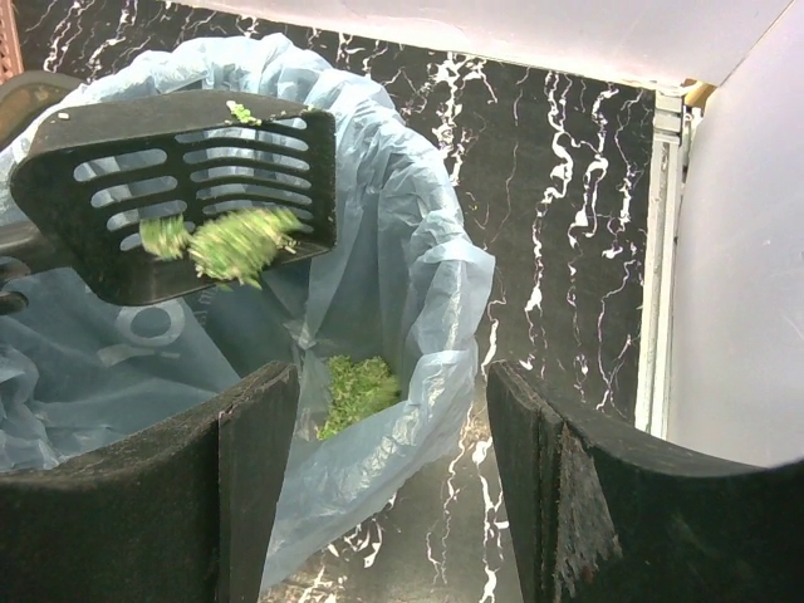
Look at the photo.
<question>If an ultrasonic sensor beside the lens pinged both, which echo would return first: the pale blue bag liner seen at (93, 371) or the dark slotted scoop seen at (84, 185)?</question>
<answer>The dark slotted scoop</answer>
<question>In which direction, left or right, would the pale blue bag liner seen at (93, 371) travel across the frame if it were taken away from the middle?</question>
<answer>Left</answer>
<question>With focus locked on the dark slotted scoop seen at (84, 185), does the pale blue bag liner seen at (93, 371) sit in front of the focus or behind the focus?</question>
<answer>Behind the focus</answer>
